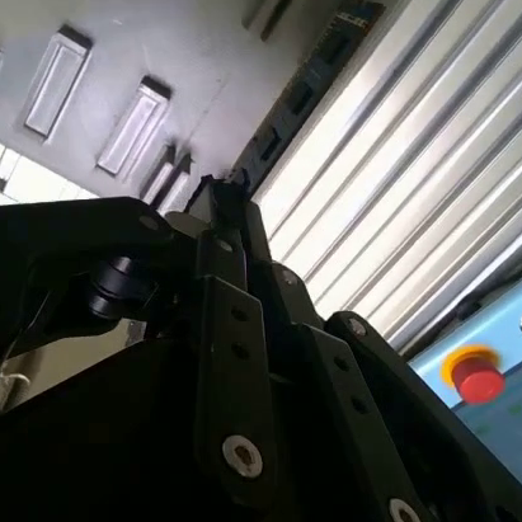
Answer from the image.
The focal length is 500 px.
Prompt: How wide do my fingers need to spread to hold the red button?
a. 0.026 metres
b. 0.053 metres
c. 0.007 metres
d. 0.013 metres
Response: a

